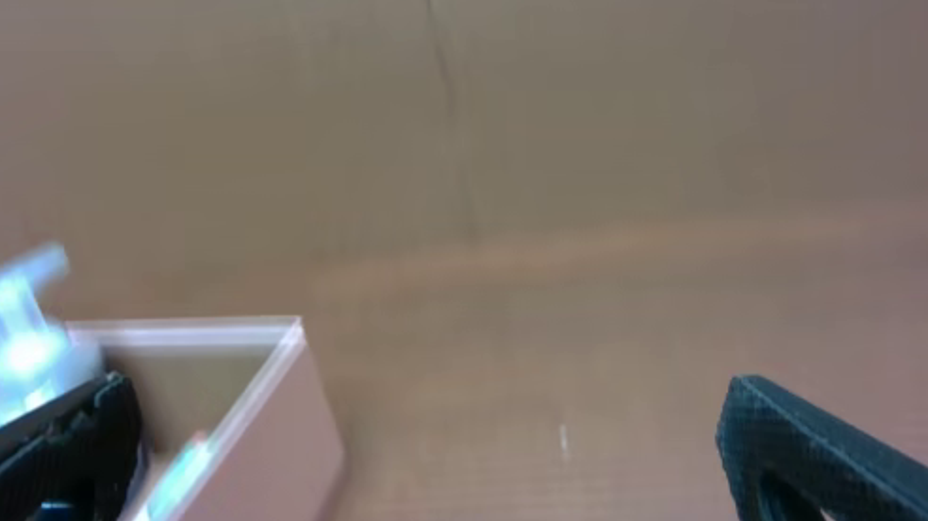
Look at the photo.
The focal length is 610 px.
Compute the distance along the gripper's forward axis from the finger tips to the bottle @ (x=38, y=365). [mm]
198 millimeters.

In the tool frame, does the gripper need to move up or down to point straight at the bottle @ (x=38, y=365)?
Down.

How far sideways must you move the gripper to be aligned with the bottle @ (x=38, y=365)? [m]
Left by 0.218 meters.

